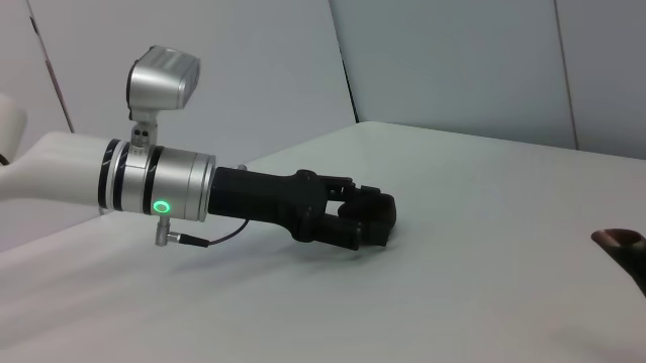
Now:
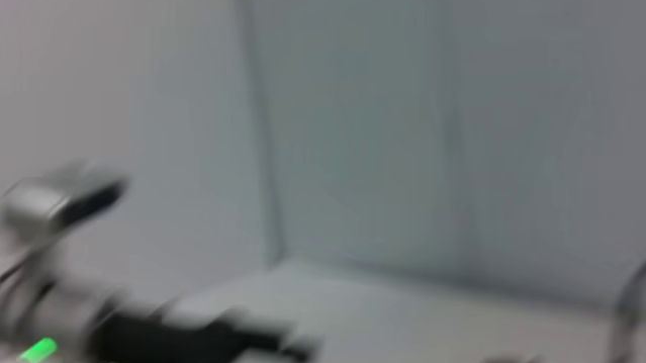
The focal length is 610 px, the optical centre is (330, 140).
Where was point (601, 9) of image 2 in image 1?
out of view
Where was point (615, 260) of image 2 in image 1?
out of view
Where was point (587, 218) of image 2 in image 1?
out of view
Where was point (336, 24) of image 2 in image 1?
out of view
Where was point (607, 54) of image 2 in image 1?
out of view
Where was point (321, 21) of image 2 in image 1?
out of view
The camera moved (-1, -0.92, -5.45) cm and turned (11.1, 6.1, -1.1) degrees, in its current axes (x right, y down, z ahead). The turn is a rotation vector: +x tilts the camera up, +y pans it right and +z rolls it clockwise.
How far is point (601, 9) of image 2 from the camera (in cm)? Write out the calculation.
Same point in image 1: out of view, so can't triangulate
Depth ≈ 70.7 cm
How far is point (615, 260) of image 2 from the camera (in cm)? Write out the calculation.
Same point in image 1: out of view, so can't triangulate
Depth ≈ 74.1 cm
